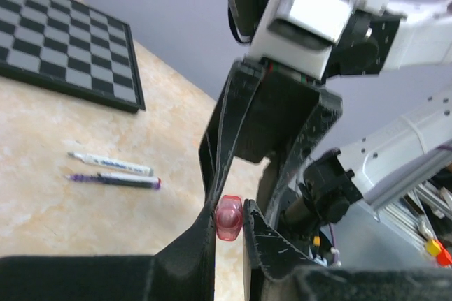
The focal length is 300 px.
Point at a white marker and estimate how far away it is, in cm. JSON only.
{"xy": [94, 160], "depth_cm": 39.2}
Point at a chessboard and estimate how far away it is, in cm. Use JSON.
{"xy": [48, 43], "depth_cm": 47.5}
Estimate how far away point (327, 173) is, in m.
0.463
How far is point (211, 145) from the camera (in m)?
0.262
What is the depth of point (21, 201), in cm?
30.9
